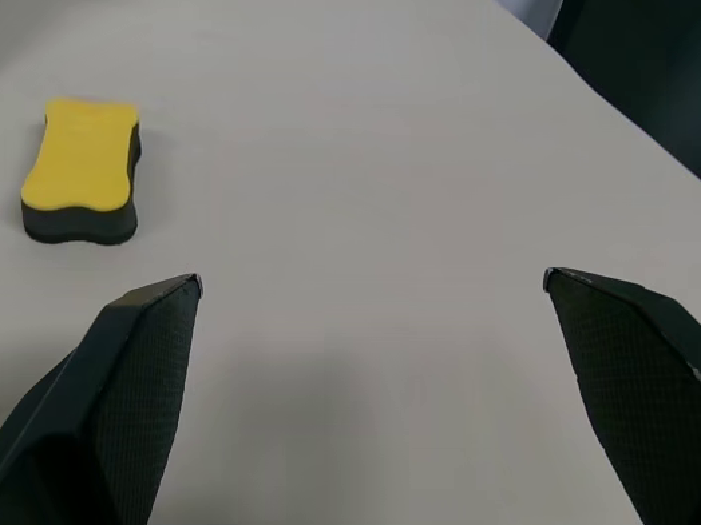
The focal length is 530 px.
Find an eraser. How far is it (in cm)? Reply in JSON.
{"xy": [80, 168], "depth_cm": 18.5}
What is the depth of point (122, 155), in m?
0.192
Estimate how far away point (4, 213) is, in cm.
18.2
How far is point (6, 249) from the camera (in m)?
0.171
